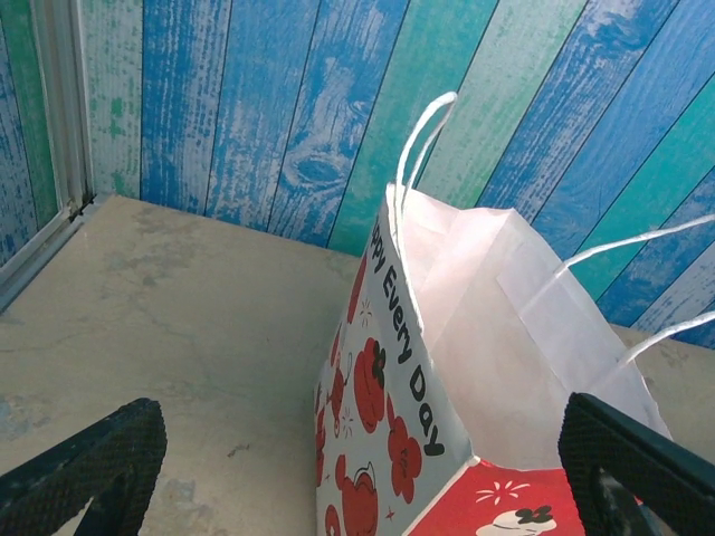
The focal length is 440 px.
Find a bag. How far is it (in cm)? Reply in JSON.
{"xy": [470, 334], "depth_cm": 39.3}
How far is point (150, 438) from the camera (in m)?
0.090
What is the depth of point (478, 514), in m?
0.202
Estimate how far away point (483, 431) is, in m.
0.355
